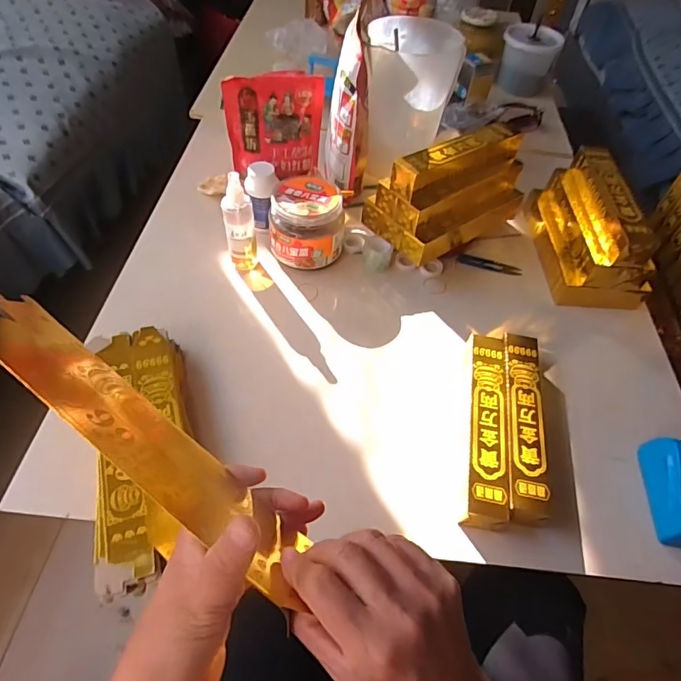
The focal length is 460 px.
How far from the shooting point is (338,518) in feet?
1.634

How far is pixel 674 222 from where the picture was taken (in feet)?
2.560

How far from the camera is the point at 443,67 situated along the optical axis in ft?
2.383

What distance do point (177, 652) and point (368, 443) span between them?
0.331 m

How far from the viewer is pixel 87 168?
3.927ft

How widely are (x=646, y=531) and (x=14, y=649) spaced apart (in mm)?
1066

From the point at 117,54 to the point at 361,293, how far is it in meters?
1.192

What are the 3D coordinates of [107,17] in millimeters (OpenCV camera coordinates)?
(-709, -980, 1394)

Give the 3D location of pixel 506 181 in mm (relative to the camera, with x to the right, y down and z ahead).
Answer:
(269, -257, 742)

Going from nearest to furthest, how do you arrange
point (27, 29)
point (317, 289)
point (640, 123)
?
point (317, 289) < point (27, 29) < point (640, 123)

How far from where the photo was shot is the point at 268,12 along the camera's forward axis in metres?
1.165

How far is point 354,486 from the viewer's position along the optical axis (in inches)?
20.28

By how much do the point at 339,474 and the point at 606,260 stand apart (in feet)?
1.581

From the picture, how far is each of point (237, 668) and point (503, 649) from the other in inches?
10.82

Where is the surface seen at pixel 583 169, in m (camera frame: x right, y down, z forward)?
(0.385, -0.270, 0.725)

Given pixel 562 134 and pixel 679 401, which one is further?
pixel 562 134

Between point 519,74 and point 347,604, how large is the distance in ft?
3.955

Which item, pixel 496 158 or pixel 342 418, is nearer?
pixel 342 418

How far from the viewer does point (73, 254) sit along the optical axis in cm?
113.6

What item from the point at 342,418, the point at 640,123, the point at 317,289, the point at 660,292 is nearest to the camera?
the point at 342,418

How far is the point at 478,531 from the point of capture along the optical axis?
1.587ft

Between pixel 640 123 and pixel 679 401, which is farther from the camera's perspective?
pixel 640 123

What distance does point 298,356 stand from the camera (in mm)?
611
